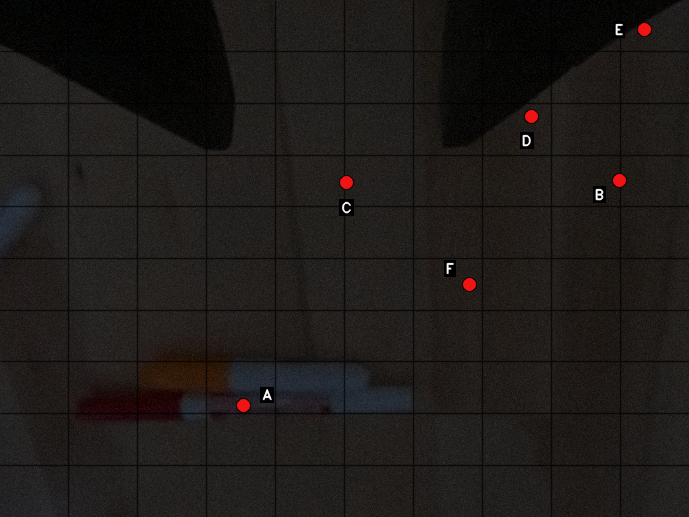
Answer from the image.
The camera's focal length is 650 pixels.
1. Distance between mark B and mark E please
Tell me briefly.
Somewhere around 45 millimeters.
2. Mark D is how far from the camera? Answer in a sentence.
The depth is 191 millimeters.
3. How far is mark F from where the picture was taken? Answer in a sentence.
Its depth is about 219 millimeters.
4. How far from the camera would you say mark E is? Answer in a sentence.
Mark E sits about 174 millimeters away.
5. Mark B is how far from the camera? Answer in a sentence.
It's about 193 millimeters away.
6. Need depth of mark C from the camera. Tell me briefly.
212 millimeters from the camera.
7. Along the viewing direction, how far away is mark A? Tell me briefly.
248 millimeters or so.
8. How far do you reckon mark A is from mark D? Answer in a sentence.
It comes to 147 millimeters.
